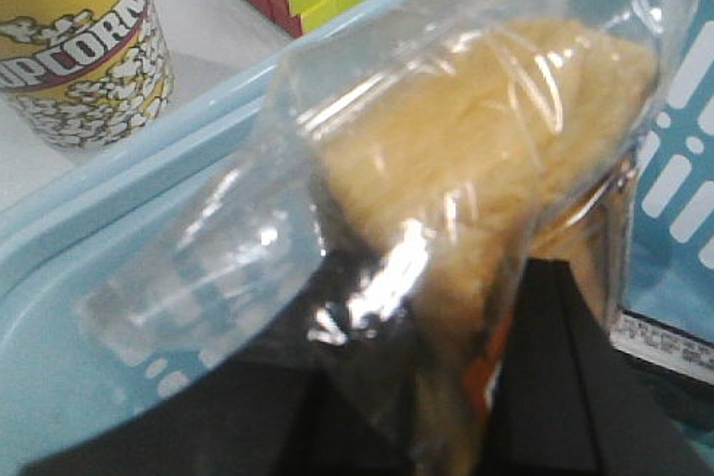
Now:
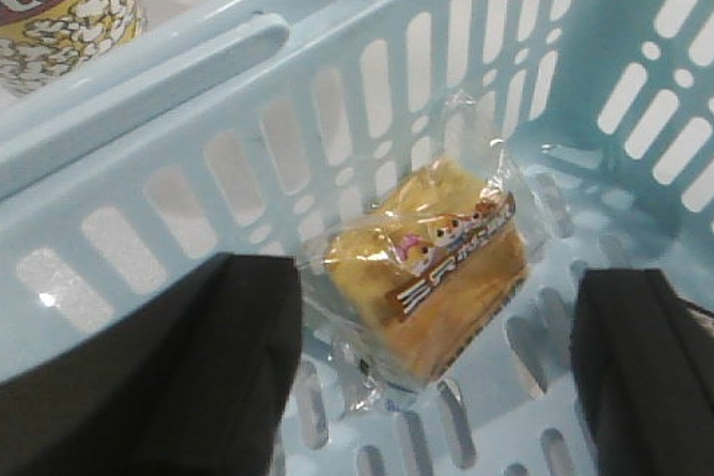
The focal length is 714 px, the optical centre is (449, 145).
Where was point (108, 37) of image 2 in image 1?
[140, 94]
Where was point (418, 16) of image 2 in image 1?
hidden
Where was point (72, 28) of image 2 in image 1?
[108, 88]
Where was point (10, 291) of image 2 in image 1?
[73, 325]
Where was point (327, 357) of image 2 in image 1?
hidden
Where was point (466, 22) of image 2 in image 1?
hidden
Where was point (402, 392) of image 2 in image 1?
hidden
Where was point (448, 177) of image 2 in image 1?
hidden
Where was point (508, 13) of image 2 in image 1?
hidden
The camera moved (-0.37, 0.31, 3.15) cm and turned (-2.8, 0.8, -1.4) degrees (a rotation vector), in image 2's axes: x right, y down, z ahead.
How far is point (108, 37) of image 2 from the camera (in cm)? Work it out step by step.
Same point in image 1: (140, 94)
Lens distortion: small
Without the rotation = (140, 94) rotated by (2.8, -0.8, 1.4) degrees = (128, 51)
Disparity in x = 128 − 108 = 20 px
Pixels from centre = 128 − 449 = -321 px
Depth = (focal length × move right − pixels from centre × move ahead) ÷ disparity = (714 × (-0.37) − (-321) × 3.15) ÷ 20 = (-264.18 − (-1011.15)) ÷ 20 = 746.97 ÷ 20 = 37.3 cm
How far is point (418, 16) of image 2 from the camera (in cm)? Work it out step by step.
Same point in image 1: hidden, so can't triangulate
Depth by eye ≈ 23.8 cm
